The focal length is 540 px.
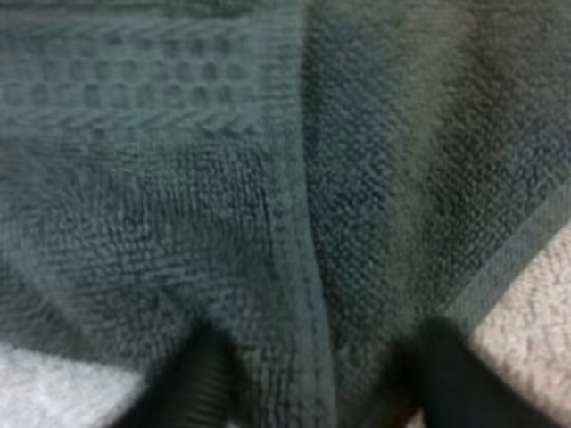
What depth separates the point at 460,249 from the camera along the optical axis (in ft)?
0.389

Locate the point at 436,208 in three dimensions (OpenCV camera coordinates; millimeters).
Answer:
(32, -3, 119)

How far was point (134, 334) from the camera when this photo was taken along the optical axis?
0.392 ft

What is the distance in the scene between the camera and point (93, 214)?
0.119m

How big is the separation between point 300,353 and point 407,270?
0.094 ft

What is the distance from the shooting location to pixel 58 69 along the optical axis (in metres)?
0.114

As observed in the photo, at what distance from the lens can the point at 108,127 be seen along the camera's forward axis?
0.380ft

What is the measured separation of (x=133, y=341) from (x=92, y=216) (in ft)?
0.094

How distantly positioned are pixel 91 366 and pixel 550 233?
0.106 m

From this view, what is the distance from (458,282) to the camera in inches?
4.64

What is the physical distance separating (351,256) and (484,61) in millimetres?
53

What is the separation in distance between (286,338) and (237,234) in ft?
0.080

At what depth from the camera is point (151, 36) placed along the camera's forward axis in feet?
0.374

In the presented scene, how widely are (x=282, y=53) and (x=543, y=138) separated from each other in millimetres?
60

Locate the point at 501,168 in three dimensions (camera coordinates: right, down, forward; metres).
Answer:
(0.046, -0.012, 0.120)

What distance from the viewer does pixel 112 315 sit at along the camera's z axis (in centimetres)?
12.0

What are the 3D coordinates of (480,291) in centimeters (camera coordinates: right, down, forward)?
(4.1, 1.5, 11.9)

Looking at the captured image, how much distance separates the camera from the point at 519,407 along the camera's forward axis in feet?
0.249
